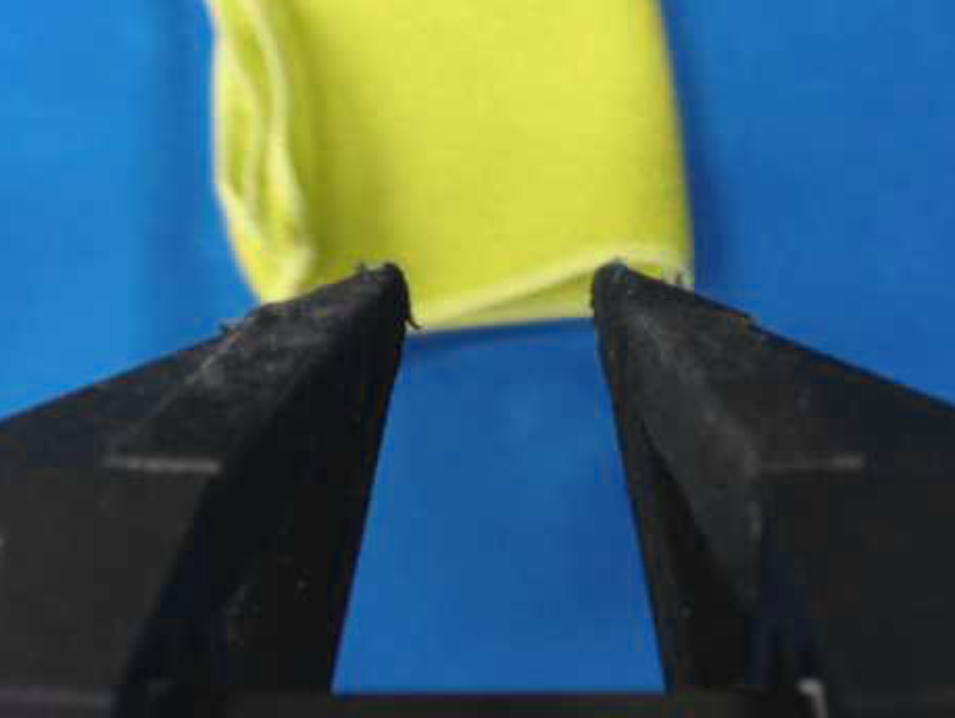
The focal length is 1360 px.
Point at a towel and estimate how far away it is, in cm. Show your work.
Position in the image: (455, 105)
Endpoints: (214, 137), (675, 98)
Apparent size = sqrt((675 - 214)^2 + (137 - 98)^2) = 463 px
Physical size: about 14.0 cm
Depth = focal length * physical size / apparent size = 1360 * 14.0 / 463 = 41.1 cm
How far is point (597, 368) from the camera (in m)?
0.37
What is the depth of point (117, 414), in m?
0.09
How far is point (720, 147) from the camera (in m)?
0.41
